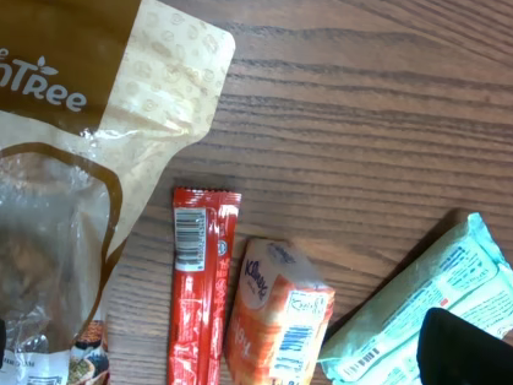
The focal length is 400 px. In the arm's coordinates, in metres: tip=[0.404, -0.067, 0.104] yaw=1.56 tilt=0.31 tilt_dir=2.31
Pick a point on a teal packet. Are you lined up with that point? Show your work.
Teal packet: at (459, 278)
Spot straight below the gripper: (154, 204)
Error right in the image ≈ 0.170 m
Error up in the image ≈ -0.046 m
Image right, in the arm's axes = (cos(yaw), sin(yaw)) = (cos(1.56), sin(1.56)) = (0.011, 1.000)
Image up, in the arm's axes = (-sin(yaw), cos(yaw)) = (-1.000, 0.011)
Move = error right × image right + error up × image up = 0.170 × (0.011, 1.000) + (-0.046) × (-1.000, 0.011) = (0.048, 0.169) m
New position = tip + move = (0.404, -0.067) + (0.048, 0.169) = (0.452, 0.102) m
Length of the move = √(0.048² + 0.169²) = 0.176 m
Lined up (within 0.02 m)? 0.176 ≥ 0.02, so no
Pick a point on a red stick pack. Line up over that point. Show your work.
Red stick pack: at (203, 207)
Spot straight below the gripper: (154, 204)
Error right in the image ≈ 0.024 m
Error up in the image ≈ -0.001 m
Image right, in the arm's axes = (cos(yaw), sin(yaw)) = (cos(1.56), sin(1.56)) = (0.011, 1.000)
Image up, in the arm's axes = (-sin(yaw), cos(yaw)) = (-1.000, 0.011)
Move = error right × image right + error up × image up = 0.024 × (0.011, 1.000) + (-0.001) × (-1.000, 0.011) = (0.001, 0.024) m
New position = tip + move = (0.404, -0.067) + (0.001, 0.024) = (0.405, -0.043) m
Length of the move = √(0.001² + 0.024²) = 0.024 m
Lined up to begin with (within 0.02 m)? 0.024 ≥ 0.02, so no
